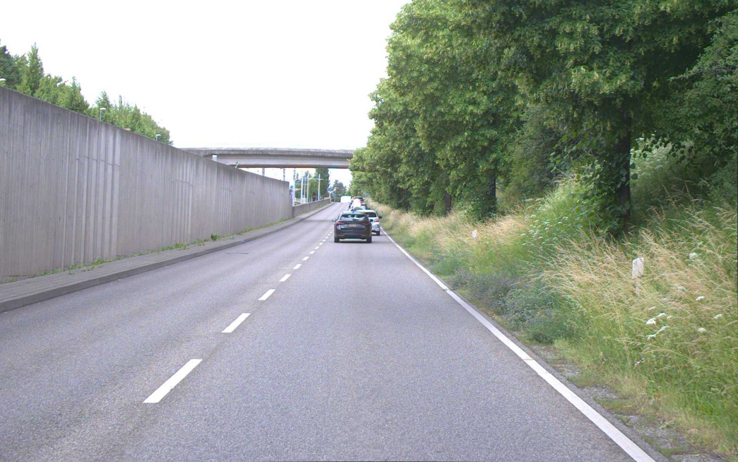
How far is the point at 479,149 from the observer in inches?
1548

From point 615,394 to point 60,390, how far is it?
4786mm

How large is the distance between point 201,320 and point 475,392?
7.45 meters

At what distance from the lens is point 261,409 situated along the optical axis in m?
10.2

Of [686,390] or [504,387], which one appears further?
[504,387]

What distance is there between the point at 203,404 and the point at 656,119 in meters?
12.6

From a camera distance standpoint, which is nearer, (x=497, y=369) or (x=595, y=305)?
(x=497, y=369)

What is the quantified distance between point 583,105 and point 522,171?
796 inches

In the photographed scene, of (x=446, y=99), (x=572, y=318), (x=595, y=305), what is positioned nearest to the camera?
(x=595, y=305)

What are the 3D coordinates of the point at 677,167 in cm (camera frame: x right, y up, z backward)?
(605, 114, -2563)

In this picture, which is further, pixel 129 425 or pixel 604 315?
pixel 604 315

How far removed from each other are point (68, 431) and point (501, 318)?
35.6ft

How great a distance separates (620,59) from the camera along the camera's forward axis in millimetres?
18299

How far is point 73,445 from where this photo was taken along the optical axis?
860cm

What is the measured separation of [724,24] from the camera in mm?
17434

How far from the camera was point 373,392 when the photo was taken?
1123 cm

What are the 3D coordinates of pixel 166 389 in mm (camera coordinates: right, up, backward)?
(-1722, -1395, -11326)

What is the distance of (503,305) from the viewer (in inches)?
804

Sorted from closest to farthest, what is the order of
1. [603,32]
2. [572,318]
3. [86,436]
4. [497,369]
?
[86,436] → [497,369] → [572,318] → [603,32]

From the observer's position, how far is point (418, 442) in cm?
887

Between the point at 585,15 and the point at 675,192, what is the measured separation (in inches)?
192

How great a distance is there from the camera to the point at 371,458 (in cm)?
825

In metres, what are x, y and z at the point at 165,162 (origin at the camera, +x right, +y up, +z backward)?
(-5.97, 1.87, -39.10)
